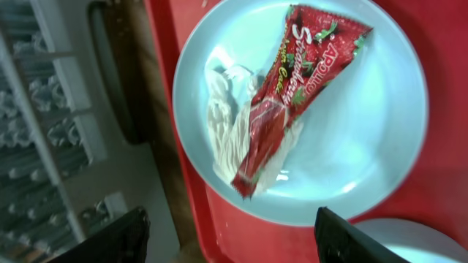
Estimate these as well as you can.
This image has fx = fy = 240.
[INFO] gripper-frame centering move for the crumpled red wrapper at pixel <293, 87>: Right 4.1 centimetres / up 3.1 centimetres
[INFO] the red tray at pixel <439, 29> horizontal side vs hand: Right
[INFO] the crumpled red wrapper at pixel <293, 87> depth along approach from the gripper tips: 8.7 centimetres
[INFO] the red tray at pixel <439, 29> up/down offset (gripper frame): Up 6.8 centimetres
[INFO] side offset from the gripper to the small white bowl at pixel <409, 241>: Right 11.2 centimetres
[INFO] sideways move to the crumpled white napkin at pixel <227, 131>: Left 0.4 centimetres
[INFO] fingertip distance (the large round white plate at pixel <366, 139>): 12.4 centimetres
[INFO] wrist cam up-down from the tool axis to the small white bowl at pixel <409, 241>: Down 5.3 centimetres
